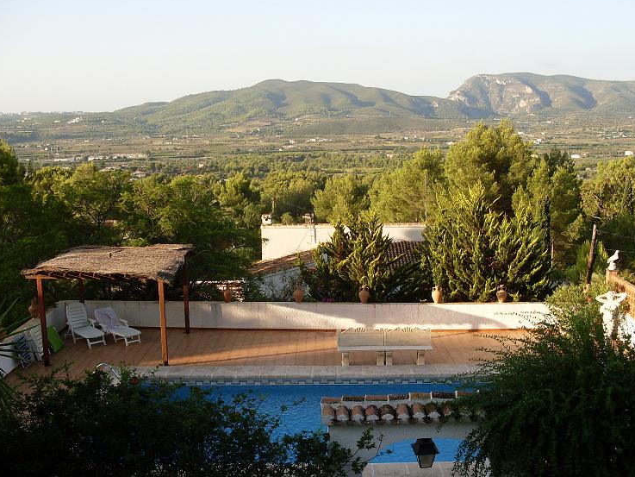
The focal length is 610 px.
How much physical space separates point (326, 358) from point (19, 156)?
73015 mm

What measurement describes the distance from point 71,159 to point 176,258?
72.8m

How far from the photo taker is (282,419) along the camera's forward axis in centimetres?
829

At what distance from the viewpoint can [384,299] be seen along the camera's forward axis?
11489mm

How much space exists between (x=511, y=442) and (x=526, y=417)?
0.23 m

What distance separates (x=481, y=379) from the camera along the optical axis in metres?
5.52

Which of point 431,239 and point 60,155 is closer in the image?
point 431,239

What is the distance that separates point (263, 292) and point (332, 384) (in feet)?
21.4

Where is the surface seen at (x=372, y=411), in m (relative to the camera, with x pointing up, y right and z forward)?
(-1.52, 0.48, 5.36)

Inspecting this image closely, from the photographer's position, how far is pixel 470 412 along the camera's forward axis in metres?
5.33

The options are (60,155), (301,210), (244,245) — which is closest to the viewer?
(244,245)

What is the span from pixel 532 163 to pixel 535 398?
19751mm

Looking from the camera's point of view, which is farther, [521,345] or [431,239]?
[431,239]

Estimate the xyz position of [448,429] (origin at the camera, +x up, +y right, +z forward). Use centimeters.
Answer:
(-171, 117, 545)

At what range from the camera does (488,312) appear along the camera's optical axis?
10900mm

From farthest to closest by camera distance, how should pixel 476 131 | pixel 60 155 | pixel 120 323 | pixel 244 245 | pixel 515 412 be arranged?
1. pixel 60 155
2. pixel 476 131
3. pixel 244 245
4. pixel 120 323
5. pixel 515 412

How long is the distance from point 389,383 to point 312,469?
4.22 meters

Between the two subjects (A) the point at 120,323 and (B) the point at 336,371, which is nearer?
(B) the point at 336,371

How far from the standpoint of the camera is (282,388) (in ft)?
29.2

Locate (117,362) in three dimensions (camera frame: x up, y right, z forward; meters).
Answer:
(-1.92, -3.10, 9.48)

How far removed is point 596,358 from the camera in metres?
5.26

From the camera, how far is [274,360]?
376 inches

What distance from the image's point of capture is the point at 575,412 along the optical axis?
189 inches
